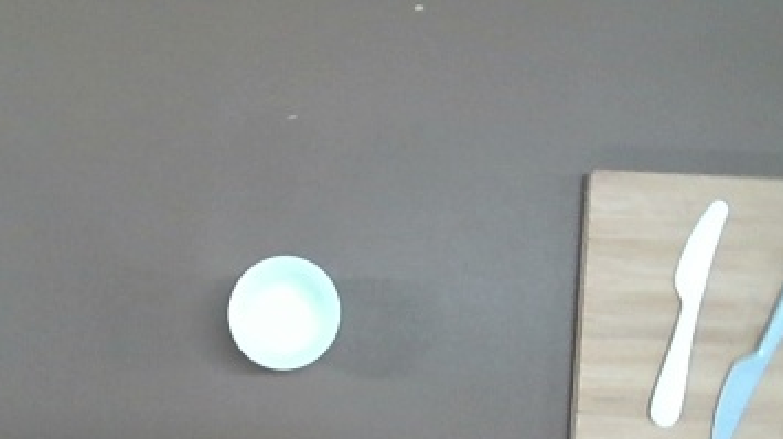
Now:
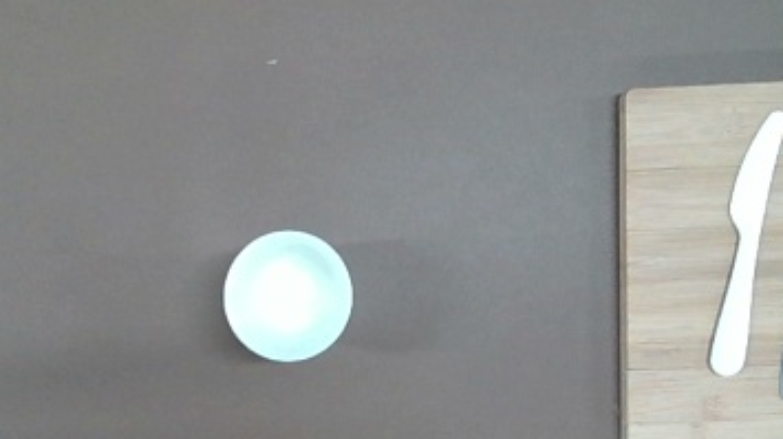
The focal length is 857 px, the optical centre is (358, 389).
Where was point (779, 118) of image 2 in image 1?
[721, 207]
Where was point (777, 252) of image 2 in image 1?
[713, 322]
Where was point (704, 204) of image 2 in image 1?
[653, 274]
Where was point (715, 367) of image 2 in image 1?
[654, 417]
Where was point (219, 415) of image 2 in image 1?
[212, 419]
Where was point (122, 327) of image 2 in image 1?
[135, 332]
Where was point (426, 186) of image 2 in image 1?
[414, 235]
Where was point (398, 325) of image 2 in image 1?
[378, 354]
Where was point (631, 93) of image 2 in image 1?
[597, 173]
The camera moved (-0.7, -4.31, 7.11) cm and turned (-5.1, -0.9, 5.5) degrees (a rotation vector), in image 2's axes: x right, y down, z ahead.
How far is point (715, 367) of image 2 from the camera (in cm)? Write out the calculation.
Match in image 1: (654, 417)
Lens distortion: small
Without the rotation = (654, 417) rotated by (5.1, 0.9, -5.5) degrees = (668, 311)
Shift in y = 311 - 367 = -56 px
Pixels from centre = 311 - 389 = -78 px
Depth = (focal length · move down - pixels from centre · move ahead) / shift = (857 · (-4.31) - (-78) · 7.11) / (-56) = (-3693.67 - (-554.58)) / (-56) = -3139.09 / (-56) = 56.1 cm
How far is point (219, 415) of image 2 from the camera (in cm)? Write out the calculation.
Match in image 1: (212, 419)
Lens distortion: small
Without the rotation = (212, 419) rotated by (5.1, 0.9, -5.5) degrees = (226, 356)
Shift in y = 356 - 415 = -59 px
Pixels from centre = 356 - 389 = -33 px
Depth = (focal length · move down - pixels from centre · move ahead) / shift = (857 · (-4.31) - (-33) · 7.11) / (-59) = (-3693.67 - (-234.63)) / (-59) = -3459.04 / (-59) = 58.6 cm
